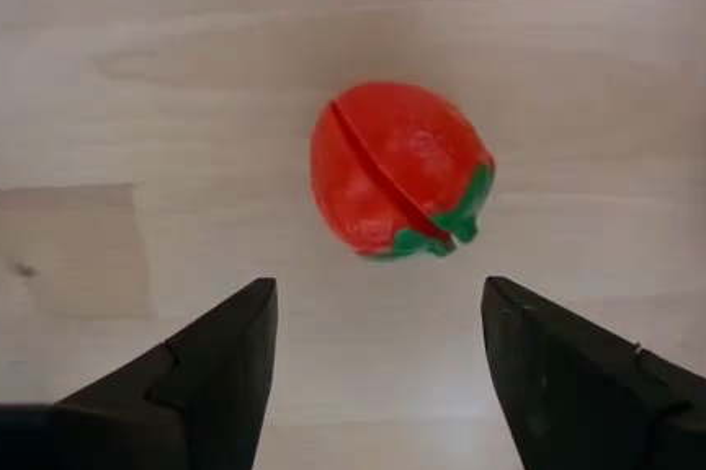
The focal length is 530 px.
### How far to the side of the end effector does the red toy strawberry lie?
right by 0.007 m

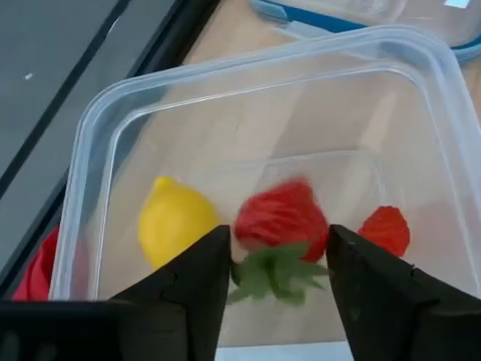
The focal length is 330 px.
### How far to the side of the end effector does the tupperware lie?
right by 0.061 m

